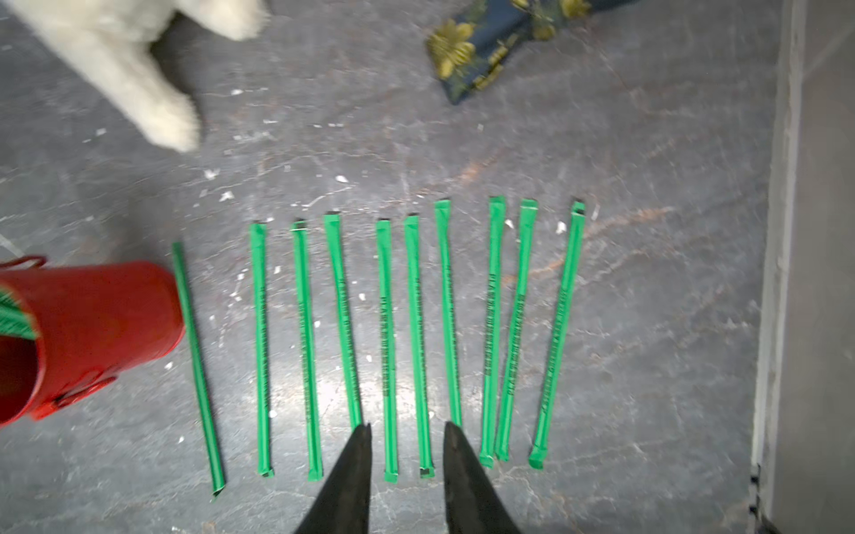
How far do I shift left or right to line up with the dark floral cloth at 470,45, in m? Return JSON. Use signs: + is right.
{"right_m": 0.046}
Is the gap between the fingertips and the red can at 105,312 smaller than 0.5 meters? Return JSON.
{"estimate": true}
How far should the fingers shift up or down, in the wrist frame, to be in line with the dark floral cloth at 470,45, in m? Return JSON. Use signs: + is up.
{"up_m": 0.131}
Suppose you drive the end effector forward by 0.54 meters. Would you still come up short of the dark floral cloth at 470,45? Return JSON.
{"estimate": false}
